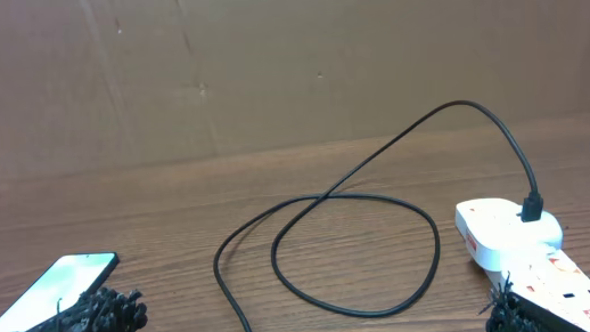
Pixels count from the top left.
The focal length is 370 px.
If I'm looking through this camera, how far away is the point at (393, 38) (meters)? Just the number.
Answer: 0.560
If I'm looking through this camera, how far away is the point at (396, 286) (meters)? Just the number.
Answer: 0.330
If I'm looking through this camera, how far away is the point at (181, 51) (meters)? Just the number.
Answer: 0.588
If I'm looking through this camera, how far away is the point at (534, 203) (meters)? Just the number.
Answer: 0.284
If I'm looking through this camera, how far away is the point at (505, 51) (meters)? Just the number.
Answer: 0.559
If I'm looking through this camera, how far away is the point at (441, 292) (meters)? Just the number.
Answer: 0.316
